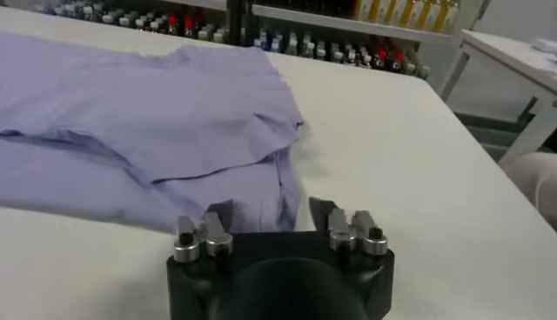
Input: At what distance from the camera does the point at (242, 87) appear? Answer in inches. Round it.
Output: 16 in
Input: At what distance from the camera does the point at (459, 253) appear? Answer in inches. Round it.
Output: 9 in
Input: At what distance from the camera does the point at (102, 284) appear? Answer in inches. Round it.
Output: 7 in
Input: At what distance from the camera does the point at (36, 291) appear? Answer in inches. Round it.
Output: 7 in
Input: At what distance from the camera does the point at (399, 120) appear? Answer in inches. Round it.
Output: 16 in
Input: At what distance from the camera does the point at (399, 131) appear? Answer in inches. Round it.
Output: 15 in
